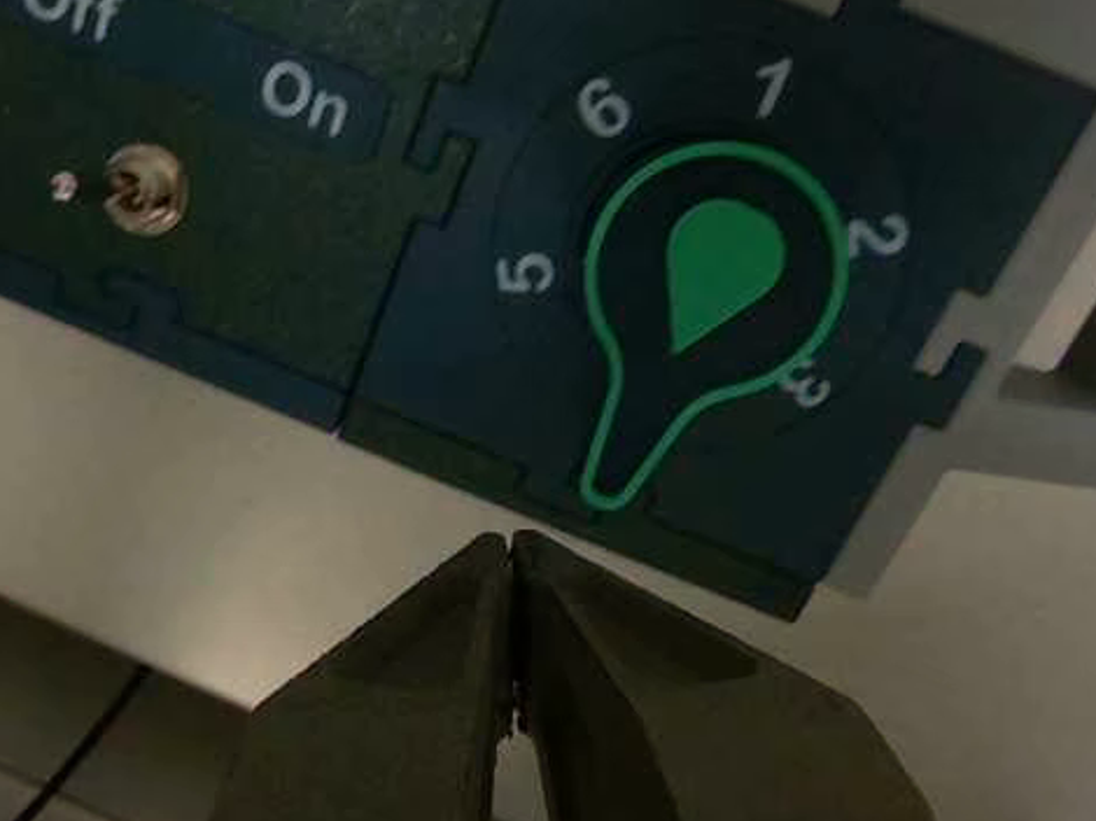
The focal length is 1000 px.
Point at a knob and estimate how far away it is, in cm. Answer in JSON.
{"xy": [714, 295], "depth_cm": 16.1}
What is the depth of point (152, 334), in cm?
19.9
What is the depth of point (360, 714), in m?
0.083
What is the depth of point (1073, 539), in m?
0.276
